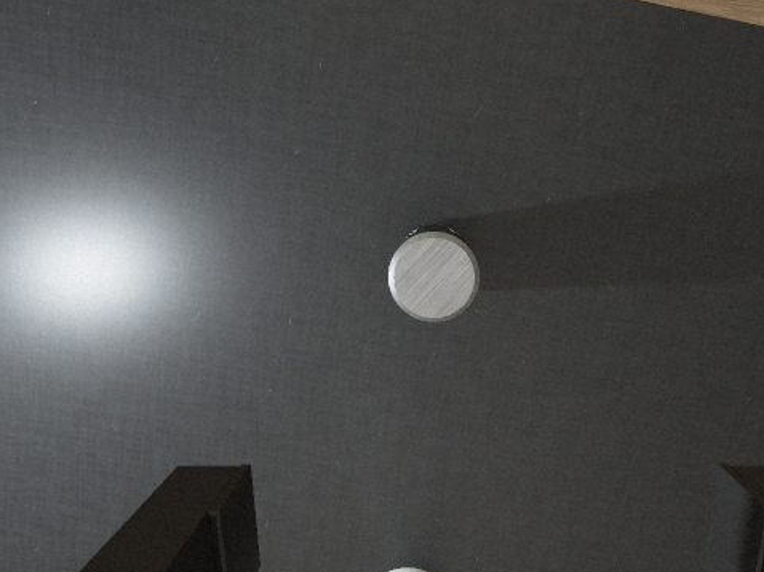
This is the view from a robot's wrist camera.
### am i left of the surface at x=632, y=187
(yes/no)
Yes.

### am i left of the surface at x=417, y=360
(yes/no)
No.

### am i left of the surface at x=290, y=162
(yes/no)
No.

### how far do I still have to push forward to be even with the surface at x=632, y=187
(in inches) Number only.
15.8

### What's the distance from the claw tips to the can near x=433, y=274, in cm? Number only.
28.0

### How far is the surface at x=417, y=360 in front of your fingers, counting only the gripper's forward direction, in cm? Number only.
40.2

